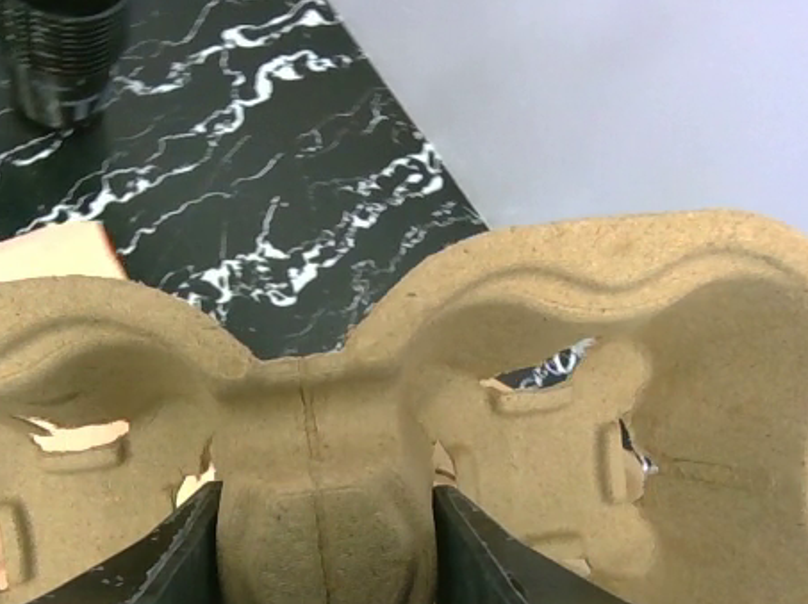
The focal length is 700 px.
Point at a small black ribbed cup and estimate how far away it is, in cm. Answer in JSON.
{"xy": [57, 20], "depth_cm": 37.7}
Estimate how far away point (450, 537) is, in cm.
11.8
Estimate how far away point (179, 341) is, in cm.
11.1
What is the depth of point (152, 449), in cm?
15.0
